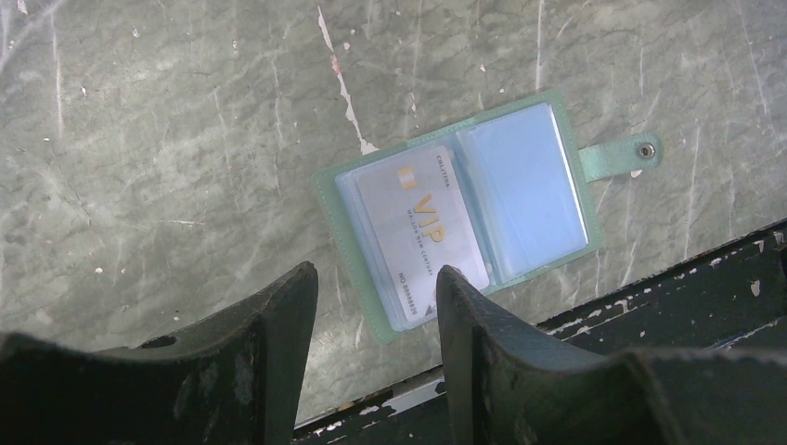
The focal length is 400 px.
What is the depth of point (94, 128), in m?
0.198
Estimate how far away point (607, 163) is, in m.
0.260
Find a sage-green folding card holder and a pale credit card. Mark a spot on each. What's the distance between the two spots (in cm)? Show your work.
Sage-green folding card holder: at (468, 198), depth ≈ 22.9 cm
Pale credit card: at (408, 185), depth ≈ 21.7 cm
Difference across the image ≈ 3.5 cm
Depth difference = 22.9 − 21.7 = 1.2 cm
Distance = √(difference across the image² + depth difference²) = √(3.5² + 1.2²) = 3.7 cm
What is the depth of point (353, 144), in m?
0.226
